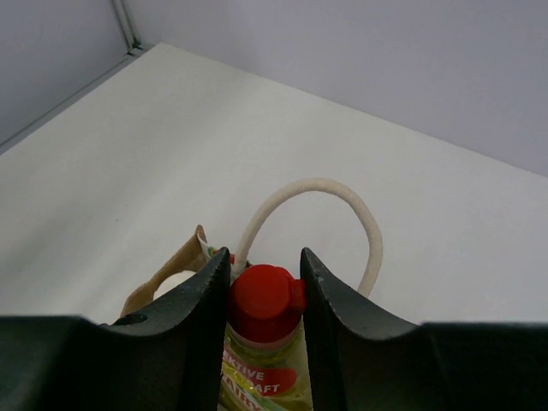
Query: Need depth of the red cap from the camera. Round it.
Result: Around 0.11 metres.
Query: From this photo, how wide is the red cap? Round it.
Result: Around 0.03 metres.
